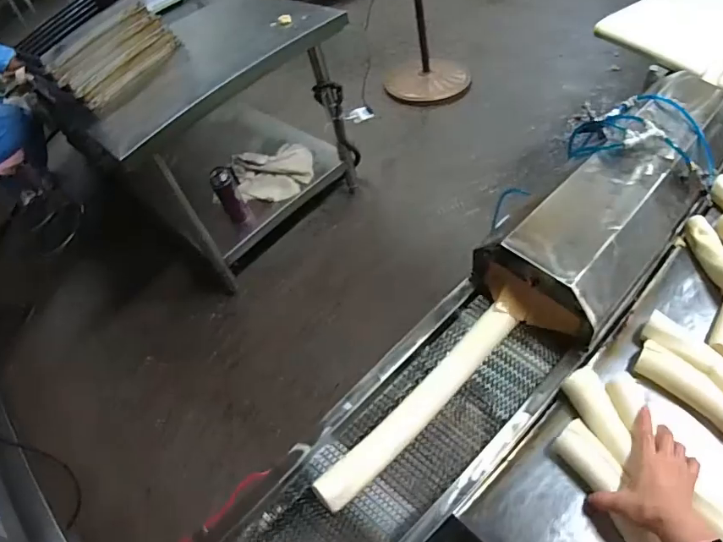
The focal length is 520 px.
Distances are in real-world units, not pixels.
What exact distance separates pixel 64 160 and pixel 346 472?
88.56 inches

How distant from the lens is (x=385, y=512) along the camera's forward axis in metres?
0.606

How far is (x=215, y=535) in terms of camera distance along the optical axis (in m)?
0.631

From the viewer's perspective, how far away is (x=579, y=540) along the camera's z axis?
53.2cm

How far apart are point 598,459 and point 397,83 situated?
2.089m

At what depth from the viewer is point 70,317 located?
2005mm

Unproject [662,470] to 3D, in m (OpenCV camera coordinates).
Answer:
(0.349, 0.217, 0.494)

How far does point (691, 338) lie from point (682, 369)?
0.071 meters

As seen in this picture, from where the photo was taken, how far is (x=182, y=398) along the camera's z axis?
1623mm

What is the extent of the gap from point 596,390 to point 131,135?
122.0 centimetres

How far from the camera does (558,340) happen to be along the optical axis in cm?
72.1

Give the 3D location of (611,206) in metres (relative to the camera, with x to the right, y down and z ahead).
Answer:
(0.357, -0.105, 0.692)

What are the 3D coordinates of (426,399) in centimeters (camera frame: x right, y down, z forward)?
(8.6, 17.0, 67.3)

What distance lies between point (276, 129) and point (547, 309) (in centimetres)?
168.5

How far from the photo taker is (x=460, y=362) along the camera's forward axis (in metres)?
0.693

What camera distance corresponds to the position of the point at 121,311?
196.9 centimetres

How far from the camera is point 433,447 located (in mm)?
649
